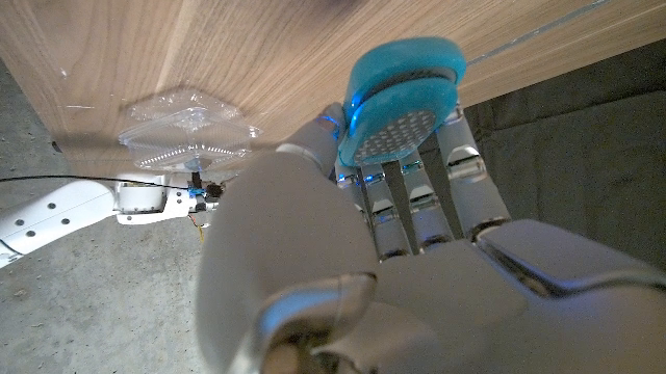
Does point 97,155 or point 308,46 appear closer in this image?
point 308,46

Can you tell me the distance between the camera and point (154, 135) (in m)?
0.284

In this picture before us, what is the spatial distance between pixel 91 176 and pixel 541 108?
1.192 meters

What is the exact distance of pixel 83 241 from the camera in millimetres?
639

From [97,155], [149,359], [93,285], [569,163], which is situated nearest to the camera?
[97,155]

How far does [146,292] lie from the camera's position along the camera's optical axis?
0.721 m

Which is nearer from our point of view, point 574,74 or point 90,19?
point 90,19

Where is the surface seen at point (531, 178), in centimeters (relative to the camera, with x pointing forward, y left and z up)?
(60.8, -51.9, 4.9)

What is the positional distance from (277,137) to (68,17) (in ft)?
1.332

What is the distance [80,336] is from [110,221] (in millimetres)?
283

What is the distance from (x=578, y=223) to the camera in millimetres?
573

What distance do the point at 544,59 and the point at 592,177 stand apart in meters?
0.337

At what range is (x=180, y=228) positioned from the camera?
80.4cm

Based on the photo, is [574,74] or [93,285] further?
[93,285]

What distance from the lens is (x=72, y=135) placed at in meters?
0.367

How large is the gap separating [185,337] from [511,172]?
3.668 feet

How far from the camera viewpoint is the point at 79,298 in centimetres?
62.2

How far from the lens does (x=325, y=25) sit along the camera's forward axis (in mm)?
221

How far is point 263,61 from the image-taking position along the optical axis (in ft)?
0.855

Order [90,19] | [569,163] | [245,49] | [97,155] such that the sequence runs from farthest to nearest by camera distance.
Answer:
1. [569,163]
2. [97,155]
3. [245,49]
4. [90,19]

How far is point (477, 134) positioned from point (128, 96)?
2.491 feet

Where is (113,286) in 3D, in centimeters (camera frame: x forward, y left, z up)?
(67.2, 64.1, -23.5)

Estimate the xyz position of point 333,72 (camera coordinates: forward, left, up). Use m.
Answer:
(0.309, 0.001, 0.156)
